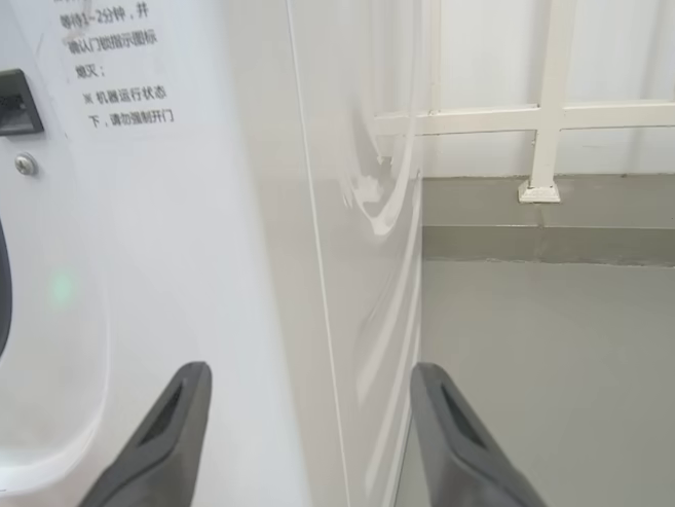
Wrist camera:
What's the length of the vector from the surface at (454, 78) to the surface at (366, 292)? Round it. 98 cm
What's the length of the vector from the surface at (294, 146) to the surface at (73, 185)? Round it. 9 cm
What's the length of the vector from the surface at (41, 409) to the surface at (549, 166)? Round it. 104 cm
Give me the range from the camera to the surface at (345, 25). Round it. 24 cm
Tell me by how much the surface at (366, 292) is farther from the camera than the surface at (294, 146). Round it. 13 cm
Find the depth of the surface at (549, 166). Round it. 109 cm
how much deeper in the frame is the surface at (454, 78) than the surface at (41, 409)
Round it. 91 cm
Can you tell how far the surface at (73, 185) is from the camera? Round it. 19 cm
